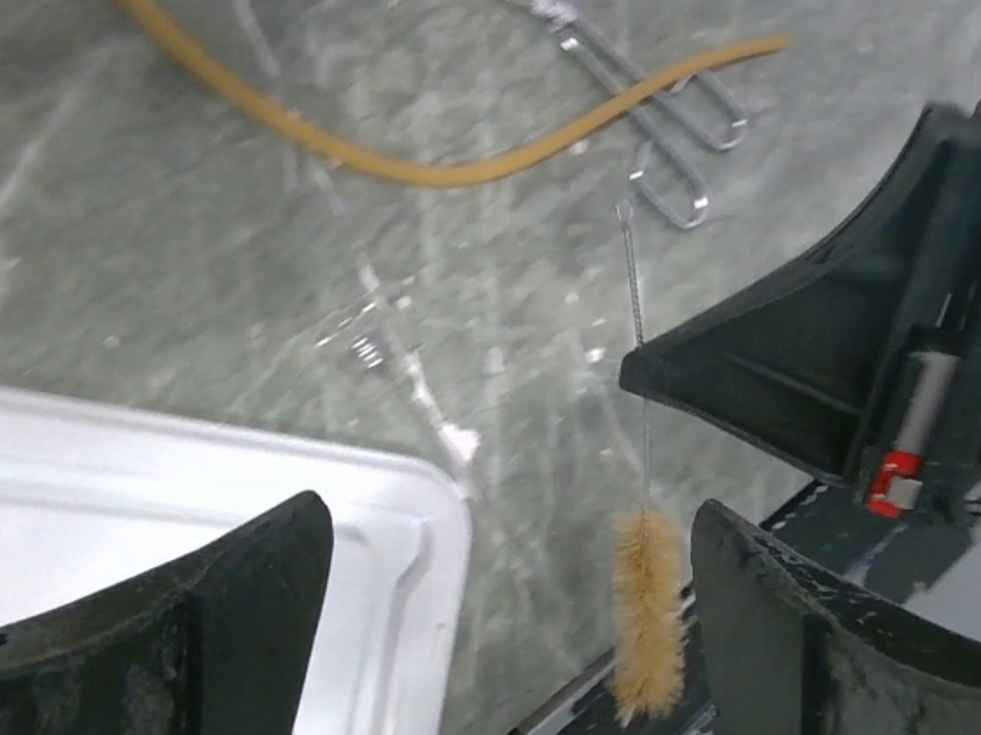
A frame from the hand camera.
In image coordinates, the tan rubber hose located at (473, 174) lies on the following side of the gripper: left.
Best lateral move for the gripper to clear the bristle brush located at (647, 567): left.
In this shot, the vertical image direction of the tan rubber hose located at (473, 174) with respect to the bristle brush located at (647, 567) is up.
